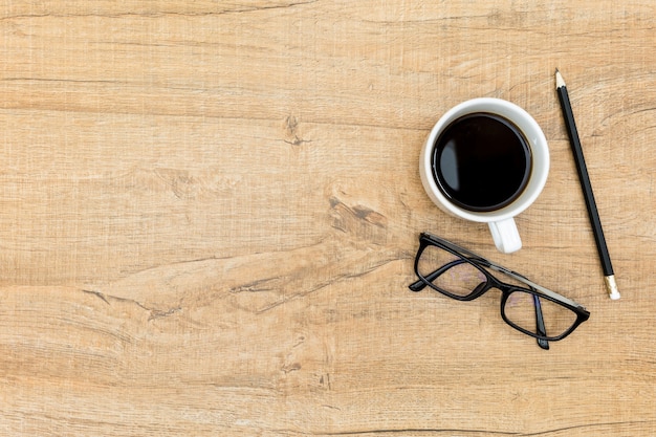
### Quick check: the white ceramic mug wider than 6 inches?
No

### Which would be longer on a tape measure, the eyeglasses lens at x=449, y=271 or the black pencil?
The black pencil

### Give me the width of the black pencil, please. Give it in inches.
0.3 inches

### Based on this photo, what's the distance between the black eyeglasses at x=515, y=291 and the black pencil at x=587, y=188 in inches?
3.9 inches

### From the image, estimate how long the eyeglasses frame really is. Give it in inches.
5.5 inches

